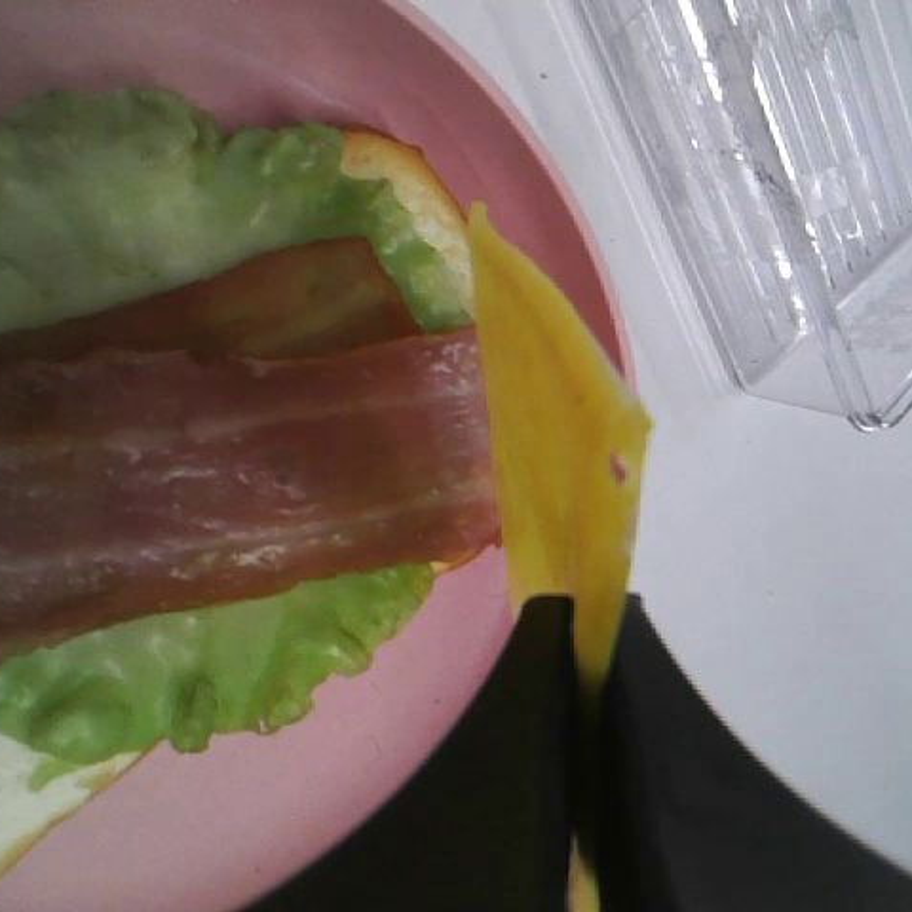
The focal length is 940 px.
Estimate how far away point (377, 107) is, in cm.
19.7
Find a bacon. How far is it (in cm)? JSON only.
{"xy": [151, 483], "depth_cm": 15.6}
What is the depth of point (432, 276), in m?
0.190
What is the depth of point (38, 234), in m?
0.150
